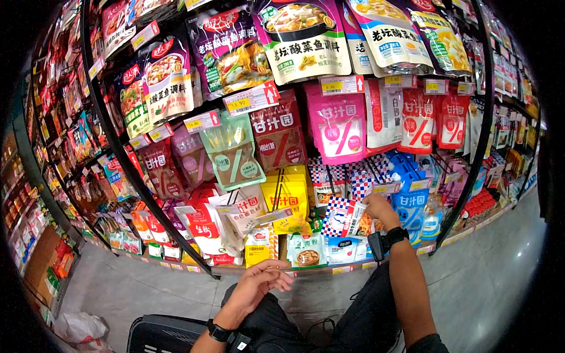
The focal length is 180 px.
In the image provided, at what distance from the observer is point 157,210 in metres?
0.558

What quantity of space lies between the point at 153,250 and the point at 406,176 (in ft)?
4.407

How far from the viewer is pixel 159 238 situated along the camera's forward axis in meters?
0.733

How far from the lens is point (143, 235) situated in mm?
761

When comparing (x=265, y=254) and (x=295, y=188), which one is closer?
(x=295, y=188)

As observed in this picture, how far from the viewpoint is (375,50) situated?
22.1 centimetres

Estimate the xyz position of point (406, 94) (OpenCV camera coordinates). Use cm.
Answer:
(39.0, -24.8, 39.1)

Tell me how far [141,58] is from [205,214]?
1.987ft

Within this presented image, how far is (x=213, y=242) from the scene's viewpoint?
2.243 ft

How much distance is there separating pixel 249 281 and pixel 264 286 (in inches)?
2.64

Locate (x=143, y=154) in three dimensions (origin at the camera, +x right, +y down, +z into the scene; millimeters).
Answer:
(-471, -84, 519)

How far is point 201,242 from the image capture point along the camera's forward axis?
0.704 meters

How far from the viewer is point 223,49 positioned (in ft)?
1.140

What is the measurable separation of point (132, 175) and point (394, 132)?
83.5 centimetres

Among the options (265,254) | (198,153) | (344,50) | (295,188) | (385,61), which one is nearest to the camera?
(385,61)

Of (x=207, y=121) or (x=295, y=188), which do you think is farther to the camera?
(x=295, y=188)

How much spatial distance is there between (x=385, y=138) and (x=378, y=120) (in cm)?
5.8

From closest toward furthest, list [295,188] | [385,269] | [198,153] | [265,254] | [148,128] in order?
1. [385,269]
2. [148,128]
3. [198,153]
4. [295,188]
5. [265,254]

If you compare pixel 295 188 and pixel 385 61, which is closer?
pixel 385 61

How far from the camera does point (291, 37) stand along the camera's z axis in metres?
0.273

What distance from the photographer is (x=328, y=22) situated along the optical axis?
254 mm

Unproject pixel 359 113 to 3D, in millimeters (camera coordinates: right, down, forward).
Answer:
(228, -172, 429)

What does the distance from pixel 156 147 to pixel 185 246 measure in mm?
429
